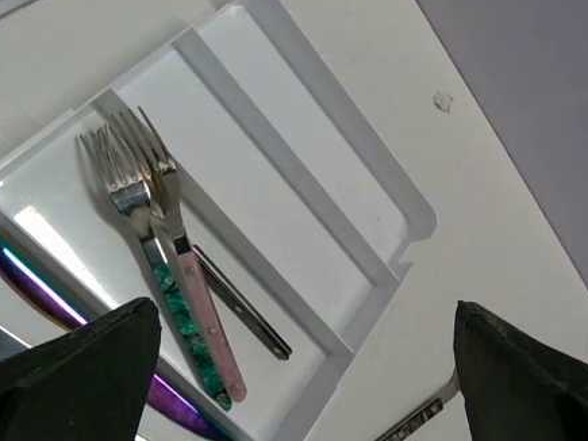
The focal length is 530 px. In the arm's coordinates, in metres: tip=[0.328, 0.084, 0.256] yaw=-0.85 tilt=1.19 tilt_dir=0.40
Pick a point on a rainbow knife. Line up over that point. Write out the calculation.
Rainbow knife: at (38, 284)
Going straight down, the gripper lands at: (81, 335)
Gap right in the picture ≈ -0.028 m
Gap up in the picture ≈ 0.030 m
Picture right, in the arm's axes = (cos(yaw), sin(yaw)) = (cos(-0.85), sin(-0.85)) = (0.660, -0.751)
Picture up, in the arm's axes = (-sin(yaw), cos(yaw)) = (0.751, 0.660)
Move = gap right × picture right + gap up × picture up = -0.028 × (0.660, -0.751) + 0.030 × (0.751, 0.660) = (0.004, 0.041) m
Goal = tip + move = (0.328, 0.084) + (0.004, 0.041) = (0.332, 0.125) m
Length of the move = √(0.004² + 0.041²) = 0.041 m
Lined up before moving (within 0.02 m)? 0.041 ≥ 0.02, so no
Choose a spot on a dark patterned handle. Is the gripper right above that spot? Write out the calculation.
Dark patterned handle: at (404, 428)
Going straight down, the gripper lands at: (81, 335)
Gap right in the picture ≈ 0.280 m
Gap up in the picture ≈ -0.077 m
Picture right, in the arm's axes = (cos(yaw), sin(yaw)) = (cos(-0.85), sin(-0.85)) = (0.660, -0.751)
Picture up, in the arm's axes = (-sin(yaw), cos(yaw)) = (0.751, 0.660)
Move = gap right × picture right + gap up × picture up = 0.280 × (0.660, -0.751) + (-0.077) × (0.751, 0.660) = (0.127, -0.261) m
Goal = tip + move = (0.328, 0.084) + (0.127, -0.261) = (0.455, -0.177) m
Length of the move = √(0.127² + (-0.261)²) = 0.290 m
Lined up (within 0.02 m)? 0.290 ≥ 0.02, so no
